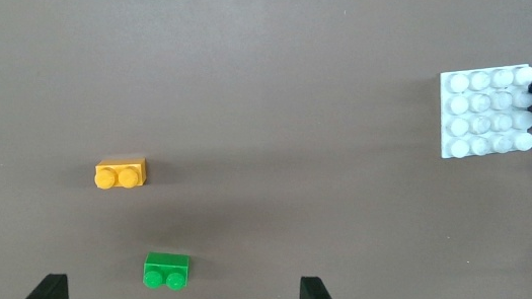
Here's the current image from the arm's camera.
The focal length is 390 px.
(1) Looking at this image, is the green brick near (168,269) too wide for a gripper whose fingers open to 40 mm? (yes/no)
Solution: yes
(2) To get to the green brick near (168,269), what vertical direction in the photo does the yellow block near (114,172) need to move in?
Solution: down
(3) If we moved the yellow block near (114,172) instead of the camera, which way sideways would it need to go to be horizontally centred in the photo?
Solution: right
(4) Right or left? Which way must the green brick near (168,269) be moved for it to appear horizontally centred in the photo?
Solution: right
